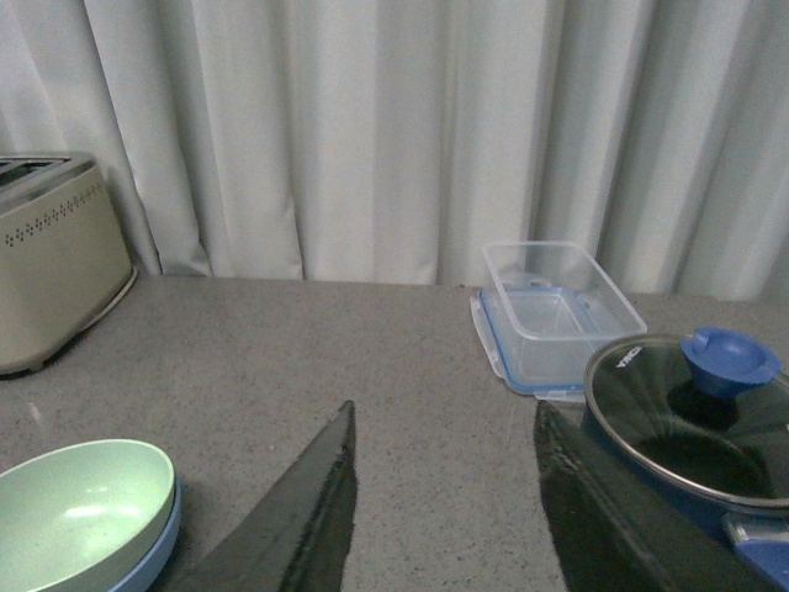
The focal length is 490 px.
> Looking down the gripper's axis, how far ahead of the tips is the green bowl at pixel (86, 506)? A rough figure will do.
6 inches
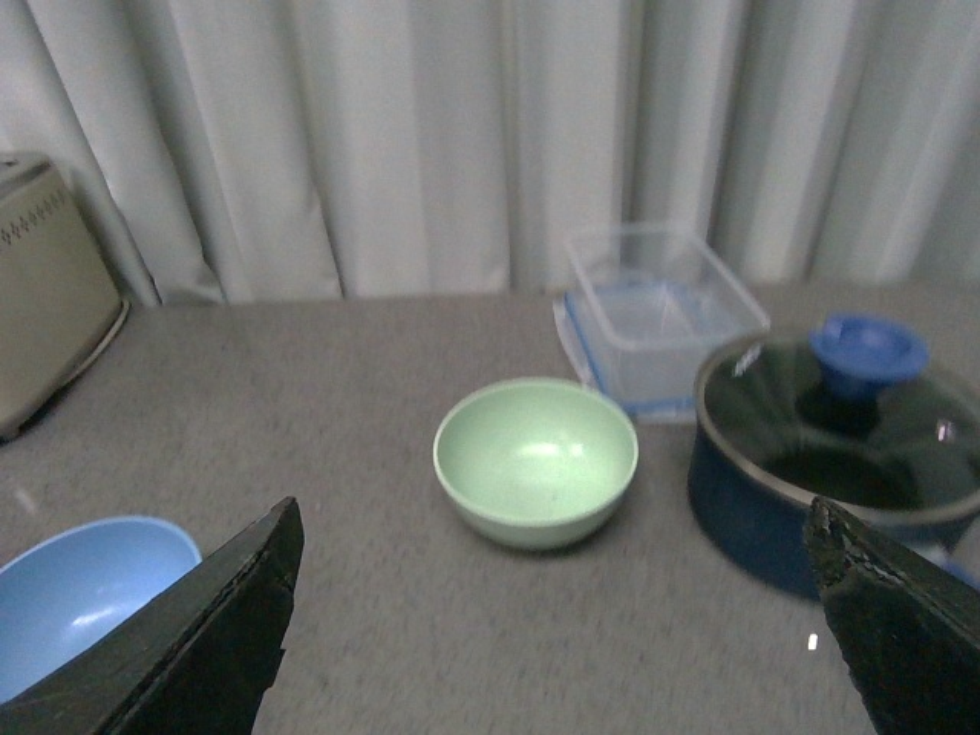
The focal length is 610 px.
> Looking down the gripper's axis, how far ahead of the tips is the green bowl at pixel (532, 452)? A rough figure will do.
11 inches
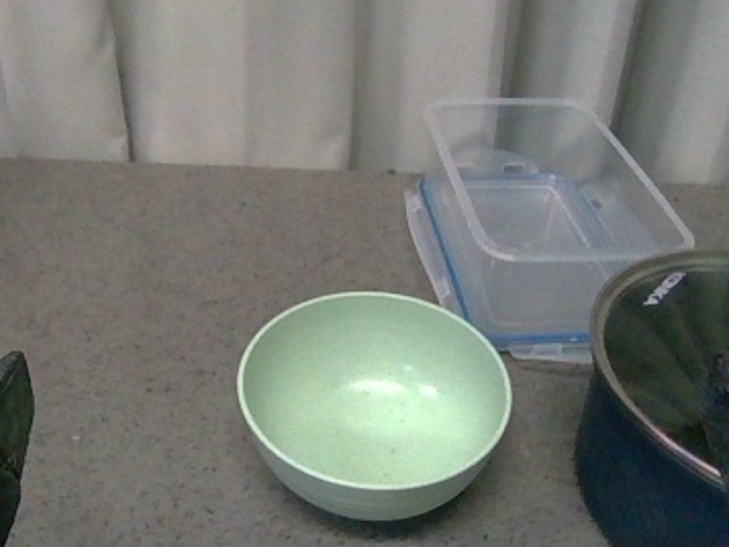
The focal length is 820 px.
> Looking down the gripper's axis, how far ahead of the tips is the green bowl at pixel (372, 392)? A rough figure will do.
10 inches
